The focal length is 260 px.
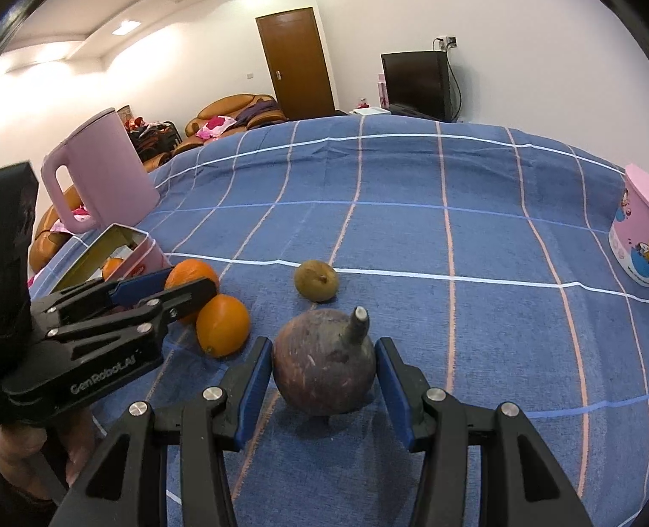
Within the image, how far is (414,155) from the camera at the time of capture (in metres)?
0.250

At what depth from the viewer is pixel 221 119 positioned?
287.0 centimetres

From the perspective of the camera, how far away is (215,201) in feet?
1.063

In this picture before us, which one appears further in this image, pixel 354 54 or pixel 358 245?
pixel 354 54

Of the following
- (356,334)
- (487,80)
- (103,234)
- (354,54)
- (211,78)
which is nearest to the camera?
(356,334)

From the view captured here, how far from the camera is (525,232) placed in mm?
181

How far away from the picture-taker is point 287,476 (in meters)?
0.093

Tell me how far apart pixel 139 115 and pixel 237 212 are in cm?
460.9

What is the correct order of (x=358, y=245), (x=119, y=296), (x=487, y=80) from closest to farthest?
(x=119, y=296) → (x=358, y=245) → (x=487, y=80)

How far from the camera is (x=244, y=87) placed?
3.234 meters

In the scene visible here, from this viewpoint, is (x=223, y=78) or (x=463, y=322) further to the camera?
(x=223, y=78)

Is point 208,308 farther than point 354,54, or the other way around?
point 354,54

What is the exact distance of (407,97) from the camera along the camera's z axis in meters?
1.471

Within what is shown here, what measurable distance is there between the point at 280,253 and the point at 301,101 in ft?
14.108

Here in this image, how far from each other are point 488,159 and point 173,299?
0.300 meters

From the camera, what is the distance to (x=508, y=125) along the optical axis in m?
0.887

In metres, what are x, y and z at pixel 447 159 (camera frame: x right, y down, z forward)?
(0.128, -0.109, 0.236)

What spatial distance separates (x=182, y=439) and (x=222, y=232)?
237mm

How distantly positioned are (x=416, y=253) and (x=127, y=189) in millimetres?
446

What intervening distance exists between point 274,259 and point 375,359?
0.132 m

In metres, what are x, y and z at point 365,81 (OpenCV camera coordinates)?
(0.457, -2.049, 2.394)

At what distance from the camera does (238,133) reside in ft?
1.168

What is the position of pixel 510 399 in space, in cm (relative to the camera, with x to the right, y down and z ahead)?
(9.6, 6.8, 9.5)
